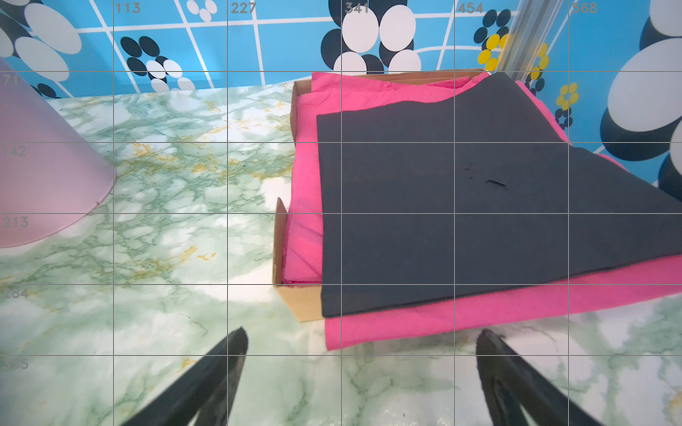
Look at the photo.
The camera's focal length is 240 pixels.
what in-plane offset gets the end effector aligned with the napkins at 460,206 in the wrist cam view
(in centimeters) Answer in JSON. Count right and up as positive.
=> {"right_cm": 6.3, "up_cm": 2.1}
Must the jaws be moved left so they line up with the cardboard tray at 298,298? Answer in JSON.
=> {"value": true}
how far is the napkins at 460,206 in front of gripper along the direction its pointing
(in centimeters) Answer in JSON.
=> {"value_cm": 6.9}
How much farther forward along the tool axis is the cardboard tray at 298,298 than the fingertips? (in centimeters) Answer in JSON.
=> {"value_cm": 3.3}
